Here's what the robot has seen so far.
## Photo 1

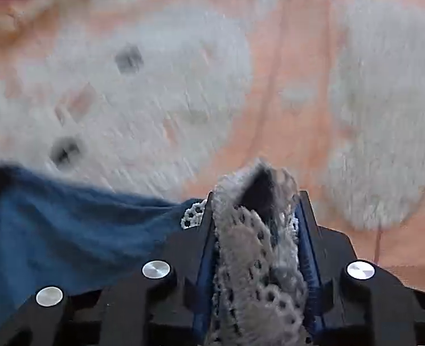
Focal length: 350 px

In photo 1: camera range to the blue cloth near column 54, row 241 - 0.198 m
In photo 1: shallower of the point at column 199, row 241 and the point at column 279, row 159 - the point at column 199, row 241
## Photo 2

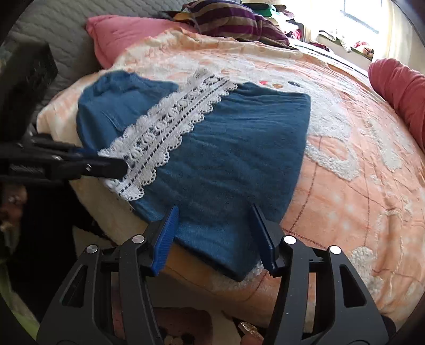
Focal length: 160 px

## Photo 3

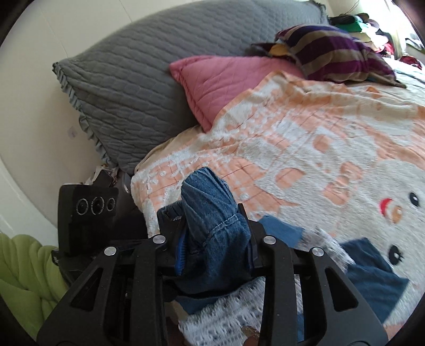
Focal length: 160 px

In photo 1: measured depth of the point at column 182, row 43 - 0.293 m
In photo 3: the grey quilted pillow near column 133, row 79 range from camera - 0.499 m
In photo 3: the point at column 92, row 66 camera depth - 0.408 m
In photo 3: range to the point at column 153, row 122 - 0.580 m
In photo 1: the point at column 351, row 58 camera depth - 0.197 m
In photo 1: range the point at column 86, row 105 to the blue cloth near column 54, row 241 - 0.144 m
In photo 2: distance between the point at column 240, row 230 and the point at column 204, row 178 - 0.048 m
